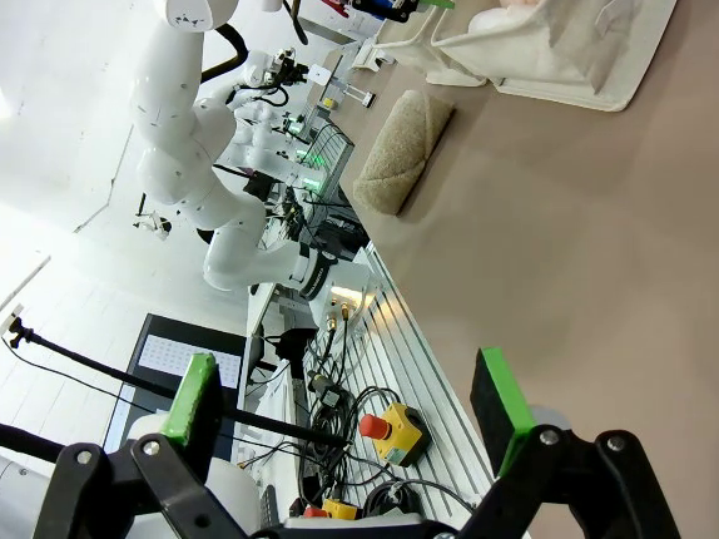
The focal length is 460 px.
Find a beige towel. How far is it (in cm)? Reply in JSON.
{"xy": [403, 147], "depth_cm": 70.7}
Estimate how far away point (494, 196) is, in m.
0.52
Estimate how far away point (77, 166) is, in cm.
431.1
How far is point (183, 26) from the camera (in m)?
0.44
